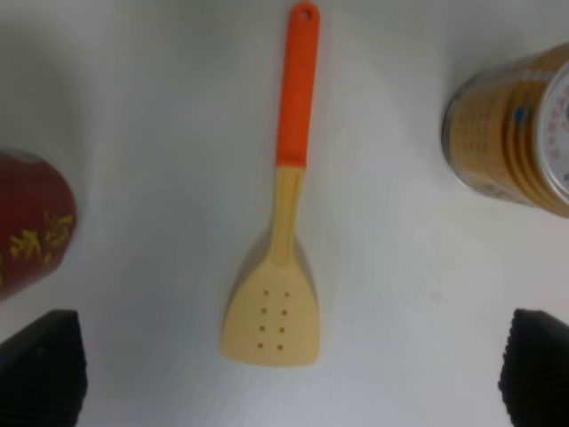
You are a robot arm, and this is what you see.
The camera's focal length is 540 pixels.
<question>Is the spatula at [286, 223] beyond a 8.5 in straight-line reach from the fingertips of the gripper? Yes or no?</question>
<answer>No.</answer>
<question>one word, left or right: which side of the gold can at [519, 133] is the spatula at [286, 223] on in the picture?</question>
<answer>Left.</answer>
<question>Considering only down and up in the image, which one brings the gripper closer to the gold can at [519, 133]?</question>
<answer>Up.</answer>
